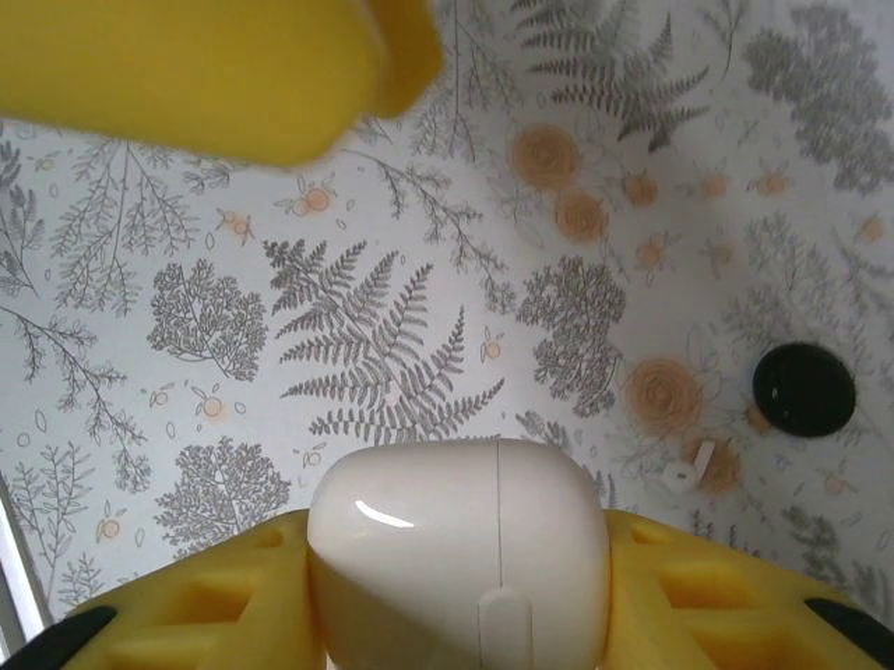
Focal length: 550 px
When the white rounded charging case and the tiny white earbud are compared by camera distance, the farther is the tiny white earbud.
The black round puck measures 4.9 centimetres across.
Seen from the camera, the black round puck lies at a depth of 26.9 centimetres.
